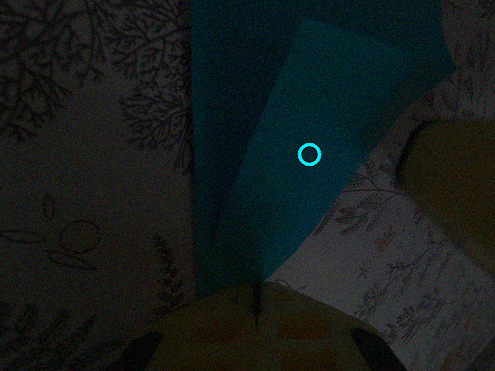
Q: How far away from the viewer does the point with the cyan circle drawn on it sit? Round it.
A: 4 inches
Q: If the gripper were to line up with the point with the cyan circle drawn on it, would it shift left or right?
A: Right
